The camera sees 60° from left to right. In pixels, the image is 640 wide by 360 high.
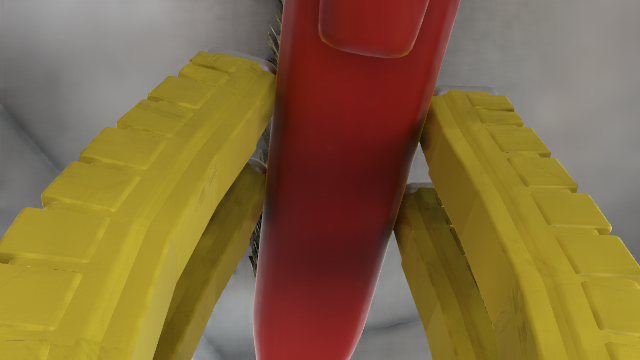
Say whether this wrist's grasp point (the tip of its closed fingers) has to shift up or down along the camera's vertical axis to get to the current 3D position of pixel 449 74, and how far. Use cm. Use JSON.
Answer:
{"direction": "up", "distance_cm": 2.8}

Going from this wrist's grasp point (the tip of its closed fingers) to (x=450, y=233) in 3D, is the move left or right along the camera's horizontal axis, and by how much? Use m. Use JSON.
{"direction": "right", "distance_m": 0.027}

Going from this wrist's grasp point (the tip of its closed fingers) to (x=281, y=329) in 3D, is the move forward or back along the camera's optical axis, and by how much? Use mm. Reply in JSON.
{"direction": "forward", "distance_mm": 27}

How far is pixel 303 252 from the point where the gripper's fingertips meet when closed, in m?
0.029

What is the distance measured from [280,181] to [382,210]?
0.088 feet

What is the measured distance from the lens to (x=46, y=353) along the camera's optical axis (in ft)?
0.215

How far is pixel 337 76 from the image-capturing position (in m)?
0.118

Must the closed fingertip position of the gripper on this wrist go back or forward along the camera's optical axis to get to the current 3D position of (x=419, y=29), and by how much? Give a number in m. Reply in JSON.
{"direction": "back", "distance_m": 0.035}

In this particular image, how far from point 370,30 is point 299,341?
108mm

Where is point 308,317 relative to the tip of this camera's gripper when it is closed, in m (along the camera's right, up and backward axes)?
(-0.009, -0.048, -0.023)

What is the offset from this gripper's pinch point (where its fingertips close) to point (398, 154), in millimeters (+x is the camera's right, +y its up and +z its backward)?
(13, -1, 16)

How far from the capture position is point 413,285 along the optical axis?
138 millimetres

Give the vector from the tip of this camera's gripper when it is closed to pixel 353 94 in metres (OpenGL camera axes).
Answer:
(0.002, 0.011, 0.026)

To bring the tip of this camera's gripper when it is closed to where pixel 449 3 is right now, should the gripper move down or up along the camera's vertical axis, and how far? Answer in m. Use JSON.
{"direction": "up", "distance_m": 0.028}

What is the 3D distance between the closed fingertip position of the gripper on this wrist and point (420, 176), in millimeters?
71

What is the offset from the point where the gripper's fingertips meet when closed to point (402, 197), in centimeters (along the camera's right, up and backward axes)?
(1.7, -1.2, -0.4)

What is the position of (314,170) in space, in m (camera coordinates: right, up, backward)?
(-0.001, 0.002, -0.134)

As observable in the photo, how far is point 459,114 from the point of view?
126mm

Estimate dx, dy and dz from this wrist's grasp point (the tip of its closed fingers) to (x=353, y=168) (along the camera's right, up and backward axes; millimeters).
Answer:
(3, -4, 14)
